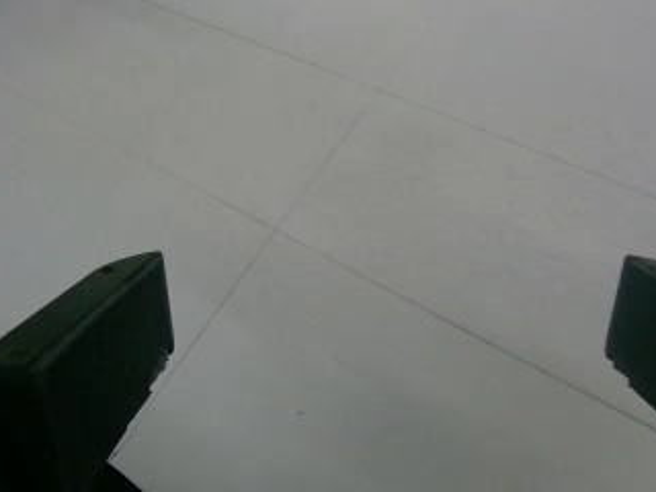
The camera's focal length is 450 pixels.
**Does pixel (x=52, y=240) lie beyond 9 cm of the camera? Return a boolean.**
True

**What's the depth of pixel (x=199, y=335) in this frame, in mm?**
Depth: 184 mm.

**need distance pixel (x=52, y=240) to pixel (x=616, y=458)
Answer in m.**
Best guess: 0.247 m.

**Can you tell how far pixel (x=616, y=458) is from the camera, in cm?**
14.8 cm or so.

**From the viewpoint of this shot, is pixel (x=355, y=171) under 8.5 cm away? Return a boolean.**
False

